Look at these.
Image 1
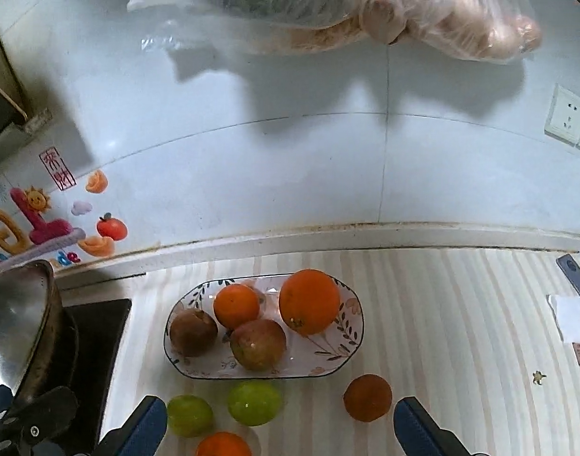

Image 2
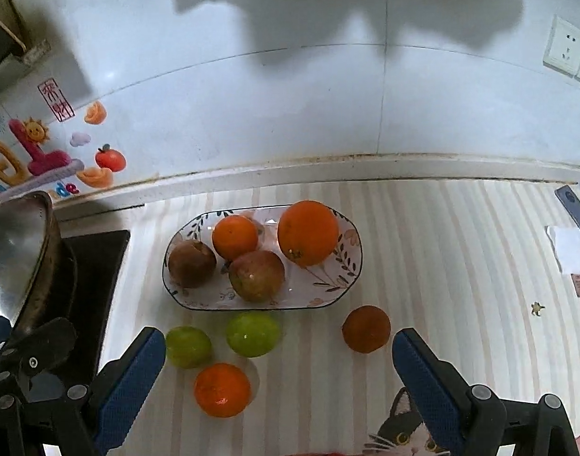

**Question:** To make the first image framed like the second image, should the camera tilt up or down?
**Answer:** Down

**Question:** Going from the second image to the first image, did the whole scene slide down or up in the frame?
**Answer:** Down

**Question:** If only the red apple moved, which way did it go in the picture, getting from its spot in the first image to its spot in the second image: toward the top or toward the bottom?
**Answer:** Toward the top

